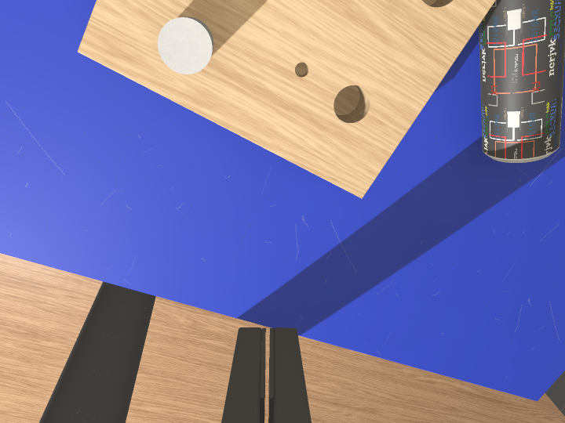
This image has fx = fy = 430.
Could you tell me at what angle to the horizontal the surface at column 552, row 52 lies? 10 degrees
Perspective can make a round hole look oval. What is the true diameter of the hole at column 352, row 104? 0.023 m
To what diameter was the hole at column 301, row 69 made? 0.008 m
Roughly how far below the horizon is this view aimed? 64 degrees
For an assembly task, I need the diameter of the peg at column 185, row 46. 0.026 m
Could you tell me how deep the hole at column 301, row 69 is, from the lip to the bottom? 0.006 m
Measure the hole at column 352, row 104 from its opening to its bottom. 0.023 m
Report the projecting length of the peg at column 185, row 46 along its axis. 0.031 m
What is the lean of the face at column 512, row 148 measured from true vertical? 46 degrees
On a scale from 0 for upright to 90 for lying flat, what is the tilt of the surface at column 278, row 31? 90 degrees
